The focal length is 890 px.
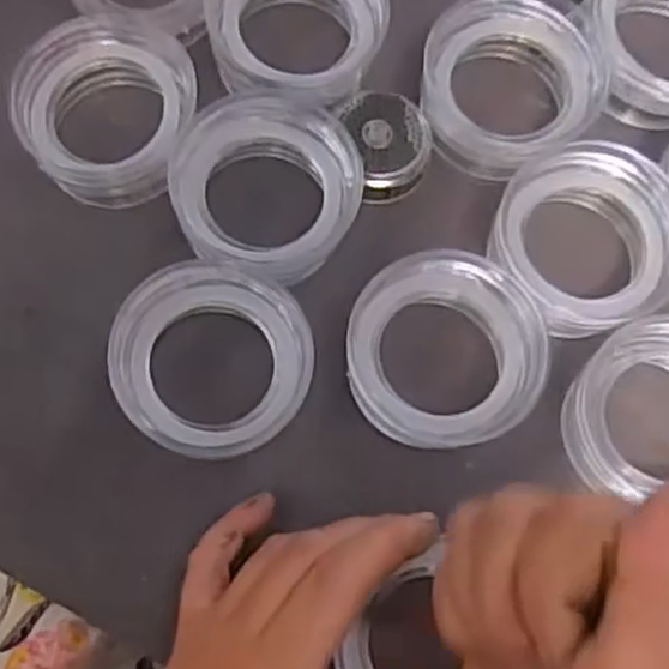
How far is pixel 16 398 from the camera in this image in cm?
32.2

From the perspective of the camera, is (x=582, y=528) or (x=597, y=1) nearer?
(x=582, y=528)

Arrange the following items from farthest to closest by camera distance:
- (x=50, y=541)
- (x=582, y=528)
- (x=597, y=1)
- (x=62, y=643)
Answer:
(x=62, y=643), (x=597, y=1), (x=50, y=541), (x=582, y=528)

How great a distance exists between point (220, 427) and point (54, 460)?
66 mm

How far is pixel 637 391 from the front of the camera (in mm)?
350

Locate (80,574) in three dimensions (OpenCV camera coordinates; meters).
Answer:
(-0.091, 0.086, 0.310)

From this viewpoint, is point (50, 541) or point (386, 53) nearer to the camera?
point (50, 541)

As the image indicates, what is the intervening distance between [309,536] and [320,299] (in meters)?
0.10

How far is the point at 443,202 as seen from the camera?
363 millimetres

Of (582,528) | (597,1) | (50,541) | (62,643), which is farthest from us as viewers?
(62,643)

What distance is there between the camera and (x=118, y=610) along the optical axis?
30.9cm

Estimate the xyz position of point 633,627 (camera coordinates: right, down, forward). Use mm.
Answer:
(59, 59, 182)

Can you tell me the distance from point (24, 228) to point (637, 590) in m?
0.27

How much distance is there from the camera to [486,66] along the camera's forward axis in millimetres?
380

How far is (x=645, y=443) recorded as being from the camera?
34.3 centimetres

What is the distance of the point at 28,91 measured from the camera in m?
0.33

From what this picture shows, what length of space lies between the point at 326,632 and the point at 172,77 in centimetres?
21.2

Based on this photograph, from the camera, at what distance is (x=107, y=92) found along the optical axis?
36.0 centimetres

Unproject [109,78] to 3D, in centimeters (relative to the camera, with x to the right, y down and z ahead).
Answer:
(-9.0, -10.2, 35.5)

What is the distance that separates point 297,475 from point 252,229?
0.09 meters

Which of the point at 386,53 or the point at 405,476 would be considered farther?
the point at 386,53

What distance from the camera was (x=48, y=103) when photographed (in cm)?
33.6
